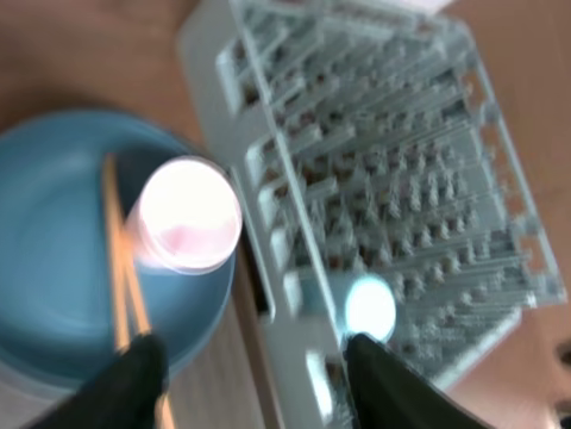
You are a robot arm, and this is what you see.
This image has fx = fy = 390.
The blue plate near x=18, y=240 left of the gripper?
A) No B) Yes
B

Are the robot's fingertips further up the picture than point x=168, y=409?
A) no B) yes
B

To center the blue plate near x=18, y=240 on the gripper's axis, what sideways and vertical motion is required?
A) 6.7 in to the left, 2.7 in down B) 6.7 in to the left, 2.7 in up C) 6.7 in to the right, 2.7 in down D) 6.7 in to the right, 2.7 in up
A

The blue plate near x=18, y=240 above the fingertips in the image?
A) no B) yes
B

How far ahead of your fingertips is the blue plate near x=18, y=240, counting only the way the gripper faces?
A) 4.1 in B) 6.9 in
B

